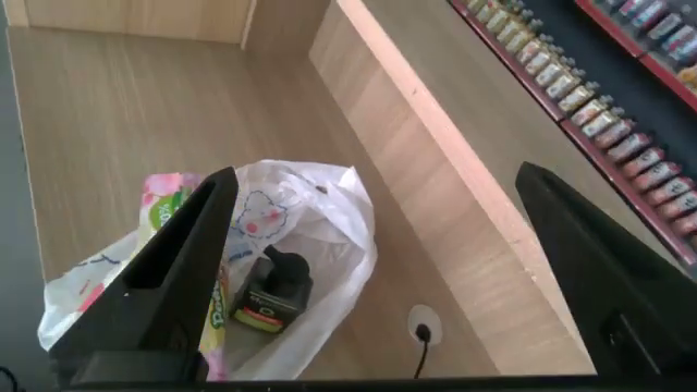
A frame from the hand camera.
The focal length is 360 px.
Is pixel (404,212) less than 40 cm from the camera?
Nope.

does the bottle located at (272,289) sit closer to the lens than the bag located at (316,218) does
Yep.

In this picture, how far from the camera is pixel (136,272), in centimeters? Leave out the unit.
7.7

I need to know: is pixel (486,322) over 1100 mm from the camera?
Nope.

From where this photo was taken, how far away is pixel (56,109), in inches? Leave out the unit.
17.7

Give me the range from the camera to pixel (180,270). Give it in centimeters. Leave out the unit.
7.9

